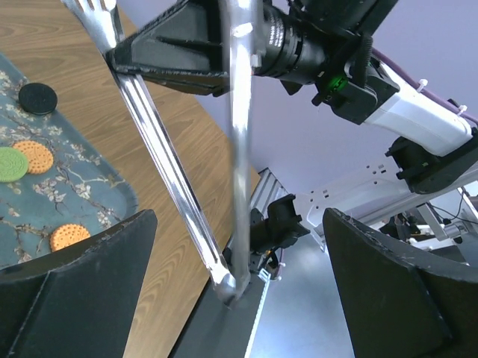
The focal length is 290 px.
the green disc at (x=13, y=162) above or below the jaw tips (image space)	above
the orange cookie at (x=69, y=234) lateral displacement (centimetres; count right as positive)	-21.5
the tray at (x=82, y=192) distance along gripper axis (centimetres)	17.4
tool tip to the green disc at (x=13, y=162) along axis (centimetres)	16.0
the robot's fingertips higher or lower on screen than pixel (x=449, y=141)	lower
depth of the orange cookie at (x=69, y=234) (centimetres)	36.5
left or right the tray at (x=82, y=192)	left
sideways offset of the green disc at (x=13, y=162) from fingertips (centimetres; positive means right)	-27.3
